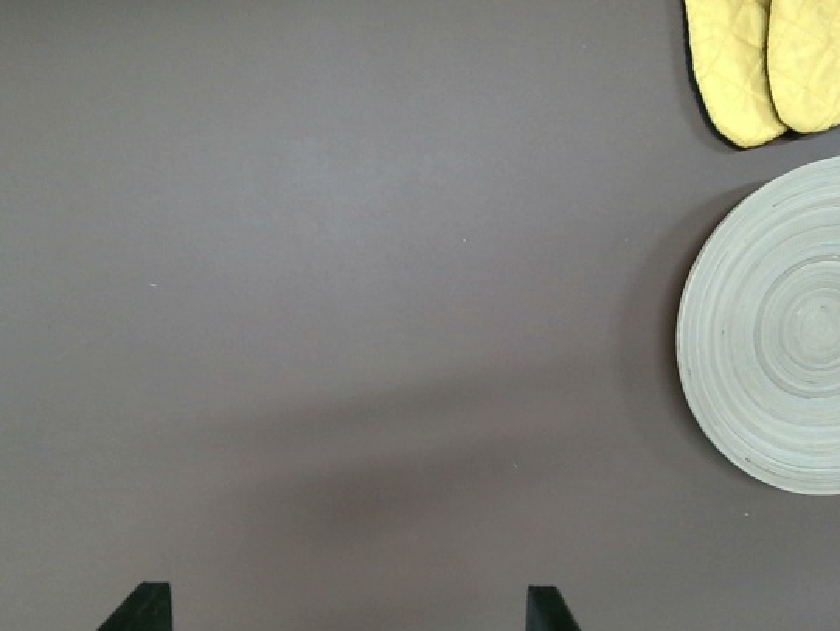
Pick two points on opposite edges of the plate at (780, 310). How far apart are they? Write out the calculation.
Real size ≈ 27.9 cm
Opposite edges: (779, 177), (779, 487)
Size in pixels = 487 − 177 = 310 px
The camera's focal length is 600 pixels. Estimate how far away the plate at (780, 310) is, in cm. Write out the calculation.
Depth = focal length × real size ÷ size in pixels = 600 × 27.9 ÷ 310 = 54.0 cm
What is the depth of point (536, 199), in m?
0.53
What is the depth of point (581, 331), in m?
0.55
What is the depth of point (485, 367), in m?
0.55
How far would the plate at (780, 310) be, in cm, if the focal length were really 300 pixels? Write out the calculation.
Depth = focal length × real size ÷ size in pixels = 300 × 27.9 ÷ 310 = 27.0 cm
